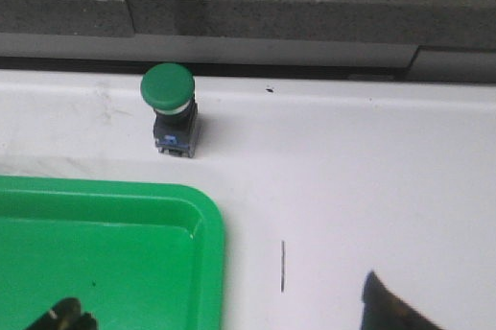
The green button at (168, 85) is at a depth of 331 mm.
The physical width of the green button at (168, 85) comes out to 37 mm.
The camera sees the green tray at (4, 247) at a depth of 362 mm.
